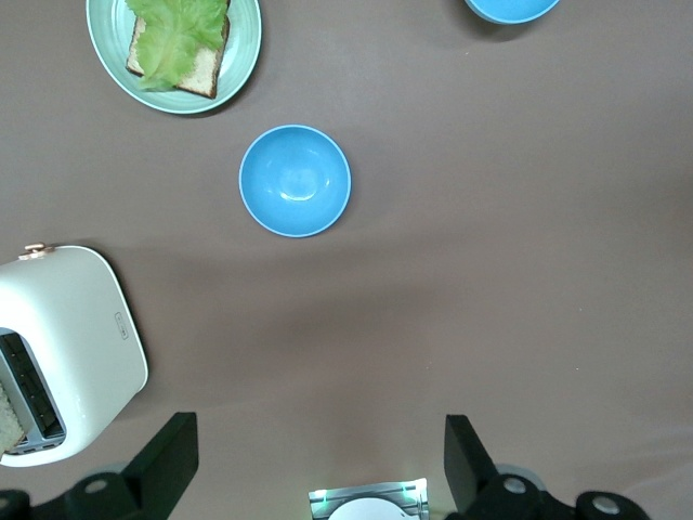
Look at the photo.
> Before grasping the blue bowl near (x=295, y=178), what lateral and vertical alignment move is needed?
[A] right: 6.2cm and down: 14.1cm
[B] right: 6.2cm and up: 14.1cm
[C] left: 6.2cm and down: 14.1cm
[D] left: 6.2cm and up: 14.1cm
[D]
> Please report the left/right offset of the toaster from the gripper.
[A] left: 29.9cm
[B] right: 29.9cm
[A]
